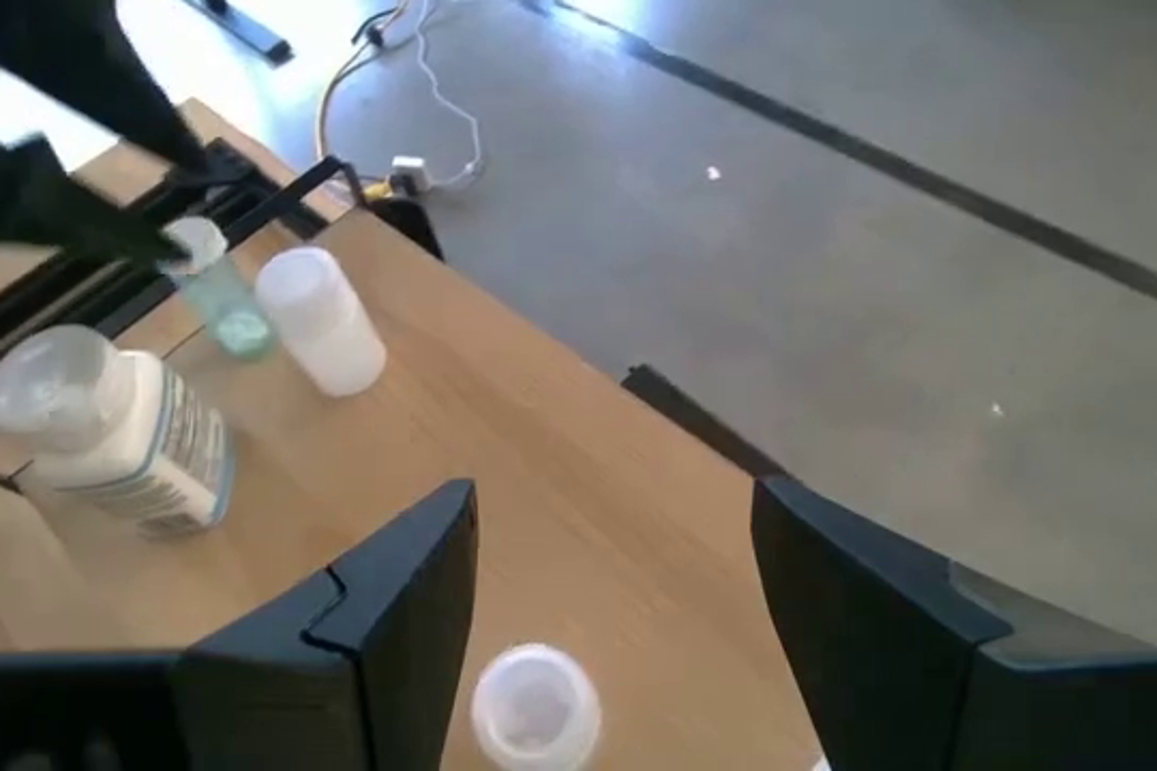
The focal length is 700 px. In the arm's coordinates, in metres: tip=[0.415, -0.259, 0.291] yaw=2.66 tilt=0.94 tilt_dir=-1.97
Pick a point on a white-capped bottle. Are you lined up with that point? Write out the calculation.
White-capped bottle: at (129, 440)
Where the gripper would land if lowered vertically: (640, 680)
Gap right in the image ≈ -0.162 m
Gap up in the image ≈ 0.063 m
Image right, in the arm's axes = (cos(yaw), sin(yaw)) = (cos(2.66), sin(2.66)) = (-0.886, 0.463)
Image up, in the arm's axes = (-sin(yaw), cos(yaw)) = (-0.463, -0.886)
Move = gap right * image right + gap up * image up = -0.162 * (-0.886, 0.463) + 0.063 * (-0.463, -0.886) = (0.114, -0.131) m
New position = tip + move = (0.415, -0.259) + (0.114, -0.131) = (0.529, -0.390) m
Distance to move = sqrt(0.114^2 + (-0.131)^2) = 0.174 m
Lined up (within 0.02 m)? 0.174 >= 0.02, so no
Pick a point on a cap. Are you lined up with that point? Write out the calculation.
Cap: at (534, 703)
Where the gripper would land if lowered vertically: (640, 680)
Gap right in the image ≈ -0.027 m
Gap up in the image ≈ -0.016 m
Image right, in the arm's axes = (cos(yaw), sin(yaw)) = (cos(2.66), sin(2.66)) = (-0.886, 0.463)
Image up, in the arm's axes = (-sin(yaw), cos(yaw)) = (-0.463, -0.886)
Move = gap right * image right + gap up * image up = -0.027 * (-0.886, 0.463) + (-0.016) * (-0.463, -0.886) = (0.031, 0.002) m
New position = tip + move = (0.415, -0.259) + (0.031, 0.002) = (0.446, -0.257) m
Distance to move = sqrt(0.031^2 + 0.002^2) = 0.031 m
Lined up (within 0.02 m)? 0.031 >= 0.02, so no
